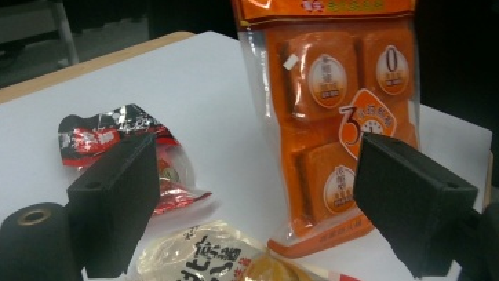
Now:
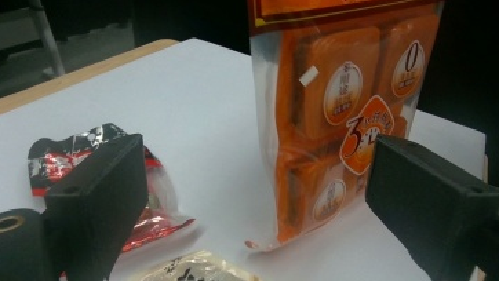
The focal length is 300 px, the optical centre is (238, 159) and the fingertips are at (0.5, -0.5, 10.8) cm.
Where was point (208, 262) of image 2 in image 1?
[224, 231]
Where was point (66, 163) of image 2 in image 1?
[93, 138]
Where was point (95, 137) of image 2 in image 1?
[119, 116]
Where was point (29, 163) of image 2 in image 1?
[59, 136]
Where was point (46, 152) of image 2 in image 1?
[74, 127]
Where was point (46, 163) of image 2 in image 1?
[74, 137]
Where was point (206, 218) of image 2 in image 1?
[222, 192]
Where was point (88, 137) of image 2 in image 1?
[113, 116]
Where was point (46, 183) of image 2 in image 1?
[74, 155]
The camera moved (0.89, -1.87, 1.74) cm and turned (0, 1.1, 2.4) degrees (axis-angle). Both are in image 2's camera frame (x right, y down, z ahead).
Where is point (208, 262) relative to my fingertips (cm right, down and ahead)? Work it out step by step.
Same point in image 1: (224, 231)
Lens distortion: small
With the camera's turn undone = (224, 231) rotated by (0, -1.1, -2.4) degrees = (221, 232)
Shift in y = 232 - 262 = -30 px
Pixels from centre = 232 - 159 = 73 px
Depth = (focal length · move down - pixels from centre · move ahead) / shift = (300 · (-1.87) - 73 · 1.74) / (-30) = (-561 - 127.02) / (-30) = -688.02 / (-30) = 22.9 cm
Right of the camera = (x - centre x) · depth / focal length = (208 - 238) · 22.9 / 300 = -2.3 cm
Down from the camera = (y - centre y) · depth / focal length = (262 - 159) · 22.9 / 300 = 7.9 cm
From the fingertips = (right, down, depth) - fingertips = (-2.3, 7.9, 22.9) - (0.5, -0.5, 10.8) = (-2.8, 8.4, 12.1) cm
Would closing now pinch that exact spot? no
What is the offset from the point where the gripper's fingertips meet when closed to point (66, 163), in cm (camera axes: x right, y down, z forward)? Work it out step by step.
Same point in image 1: (93, 138)
Lens distortion: small
With the camera's turn undone = (93, 138) rotated by (0, -1.1, -2.4) degrees = (85, 144)
Shift in x = 85 - 66 = 19 px
Pixels from centre = 85 - 238 = -153 px
Depth = (focal length · move right - pixels from centre · move ahead) / shift = (300 · 0.89 - (-153) · 1.74) / 19 = (267 - (-266.22)) / 19 = 533.22 / 19 = 28.1 cm
Right of the camera = (x - centre x) · depth / focal length = (66 - 238) · 28.1 / 300 = -16.1 cm
Down from the camera = (y - centre y) · depth / focal length = (163 - 159) · 28.1 / 300 = 0.4 cm
From the fingertips = (right, down, depth) - fingertips = (-16.1, 0.4, 28.1) - (0.5, -0.5, 10.8) = (-16.6, 0.9, 17.3) cm
Would closing now pinch that exact spot? no
